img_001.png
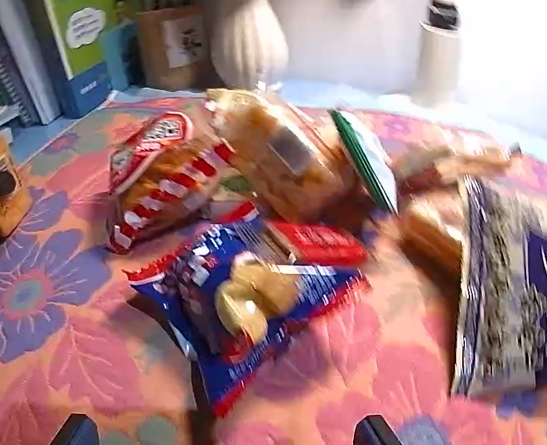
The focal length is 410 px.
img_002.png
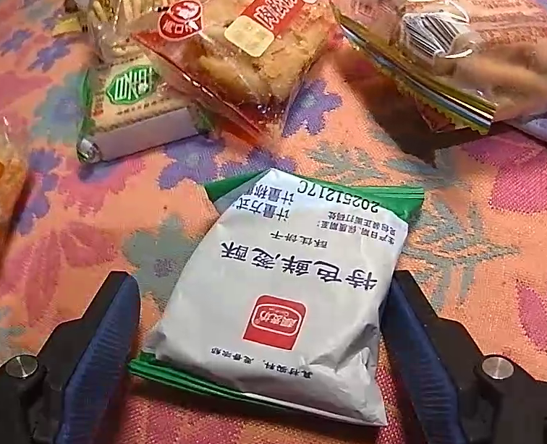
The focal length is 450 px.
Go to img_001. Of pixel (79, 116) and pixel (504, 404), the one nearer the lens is pixel (504, 404).
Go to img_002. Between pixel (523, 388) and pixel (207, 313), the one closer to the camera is pixel (523, 388).
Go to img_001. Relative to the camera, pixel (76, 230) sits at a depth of 28 centimeters.
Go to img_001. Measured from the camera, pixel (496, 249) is 19 centimeters away.
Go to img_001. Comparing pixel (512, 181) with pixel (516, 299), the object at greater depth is pixel (512, 181).
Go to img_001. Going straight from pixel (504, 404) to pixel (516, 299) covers 5 centimeters.
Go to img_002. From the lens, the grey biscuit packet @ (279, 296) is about 11 centimeters away.
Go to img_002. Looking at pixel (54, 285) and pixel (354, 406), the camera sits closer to pixel (354, 406).
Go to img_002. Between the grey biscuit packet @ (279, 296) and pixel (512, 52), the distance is 10 centimeters.
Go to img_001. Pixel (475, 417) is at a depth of 16 centimeters.
